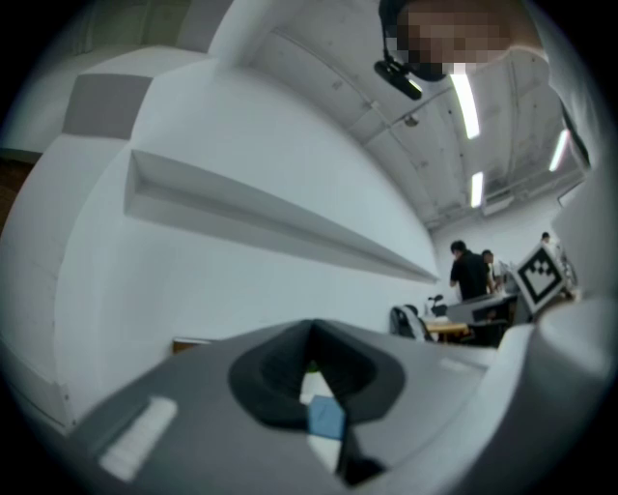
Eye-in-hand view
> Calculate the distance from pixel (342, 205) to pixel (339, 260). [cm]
32.0 centimeters
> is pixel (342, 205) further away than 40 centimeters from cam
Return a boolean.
true
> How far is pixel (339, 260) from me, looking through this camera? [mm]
855 millimeters
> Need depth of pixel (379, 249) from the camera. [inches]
40.3 inches
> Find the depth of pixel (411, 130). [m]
1.489 meters
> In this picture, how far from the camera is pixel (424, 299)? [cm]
192.8 centimeters
